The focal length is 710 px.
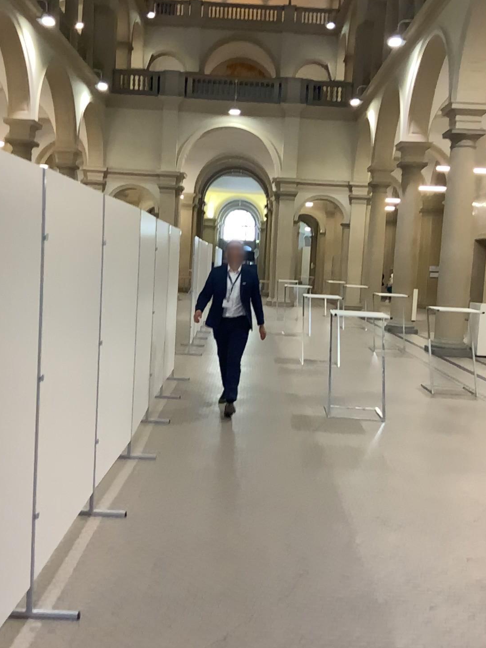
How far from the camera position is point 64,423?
3.59 m

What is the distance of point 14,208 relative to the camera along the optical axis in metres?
2.66

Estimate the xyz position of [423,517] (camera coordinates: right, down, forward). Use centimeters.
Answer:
(114, 122, 454)

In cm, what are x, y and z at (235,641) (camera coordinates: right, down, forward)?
(-3, 132, 302)

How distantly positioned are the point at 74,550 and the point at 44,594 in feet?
1.68

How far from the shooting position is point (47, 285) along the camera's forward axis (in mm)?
3149

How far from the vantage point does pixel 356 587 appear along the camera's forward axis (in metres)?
3.54

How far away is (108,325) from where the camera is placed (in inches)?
179

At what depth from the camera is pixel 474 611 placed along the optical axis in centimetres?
336

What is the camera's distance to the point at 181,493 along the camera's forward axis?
4.82 m

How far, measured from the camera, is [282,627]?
3.13 metres

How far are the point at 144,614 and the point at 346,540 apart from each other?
1383 mm

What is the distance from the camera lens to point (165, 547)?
3945 millimetres

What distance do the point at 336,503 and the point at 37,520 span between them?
82.4 inches

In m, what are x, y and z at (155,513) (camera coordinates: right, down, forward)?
(-0.54, 1.16, 4.44)
